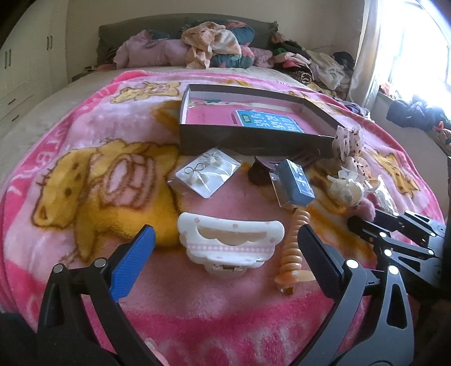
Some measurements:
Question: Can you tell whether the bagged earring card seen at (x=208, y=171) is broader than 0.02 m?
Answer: Yes

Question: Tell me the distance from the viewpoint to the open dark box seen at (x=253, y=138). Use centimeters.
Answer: 20.2

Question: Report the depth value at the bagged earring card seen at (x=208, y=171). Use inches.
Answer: 6.5

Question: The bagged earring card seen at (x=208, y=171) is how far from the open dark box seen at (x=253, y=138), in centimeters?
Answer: 7.4

